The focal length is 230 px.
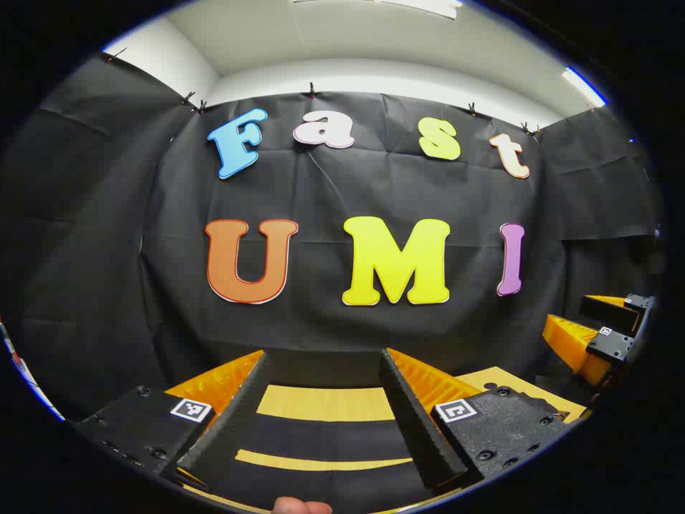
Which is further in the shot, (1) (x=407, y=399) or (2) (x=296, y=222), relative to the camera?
(2) (x=296, y=222)

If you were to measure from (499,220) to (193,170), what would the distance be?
1.193 metres

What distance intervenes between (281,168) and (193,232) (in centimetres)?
39.5

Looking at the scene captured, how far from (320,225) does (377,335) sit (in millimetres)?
419

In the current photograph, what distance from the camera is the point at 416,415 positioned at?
0.224 feet

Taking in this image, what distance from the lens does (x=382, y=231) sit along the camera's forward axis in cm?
69.8

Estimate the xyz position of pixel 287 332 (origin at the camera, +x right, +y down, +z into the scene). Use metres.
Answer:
(-0.165, 0.257, 0.637)

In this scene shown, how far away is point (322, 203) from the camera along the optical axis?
0.700 metres

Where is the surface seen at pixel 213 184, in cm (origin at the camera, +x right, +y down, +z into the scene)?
(-45.9, -30.0, 69.0)

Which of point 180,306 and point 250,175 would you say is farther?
point 250,175

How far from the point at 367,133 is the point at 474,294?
0.775m

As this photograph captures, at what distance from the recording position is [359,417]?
48.0 centimetres

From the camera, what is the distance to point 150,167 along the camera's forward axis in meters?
0.599

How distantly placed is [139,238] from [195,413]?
0.872 metres

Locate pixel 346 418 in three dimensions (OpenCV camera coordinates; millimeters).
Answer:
(18, 493, 471)

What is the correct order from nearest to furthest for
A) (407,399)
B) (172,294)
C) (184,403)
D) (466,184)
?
(184,403) < (407,399) < (172,294) < (466,184)

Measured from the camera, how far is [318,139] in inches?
28.85

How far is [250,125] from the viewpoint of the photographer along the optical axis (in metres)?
0.729

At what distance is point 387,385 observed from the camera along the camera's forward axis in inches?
4.68

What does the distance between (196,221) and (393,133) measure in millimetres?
823

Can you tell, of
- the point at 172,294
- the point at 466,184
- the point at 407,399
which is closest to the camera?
the point at 407,399

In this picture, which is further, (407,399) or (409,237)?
(409,237)

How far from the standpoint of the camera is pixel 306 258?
672 millimetres
